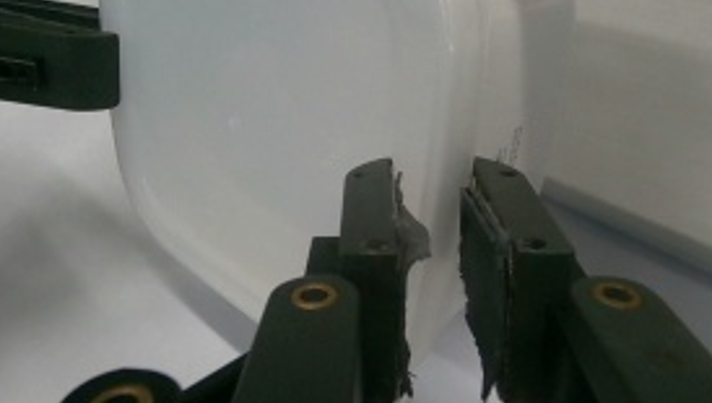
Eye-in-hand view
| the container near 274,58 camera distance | 0.140 meters |
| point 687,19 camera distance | 0.204 meters |
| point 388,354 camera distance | 0.075 meters |
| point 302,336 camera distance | 0.063 meters |
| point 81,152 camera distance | 0.306 meters |
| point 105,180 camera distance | 0.288 meters |
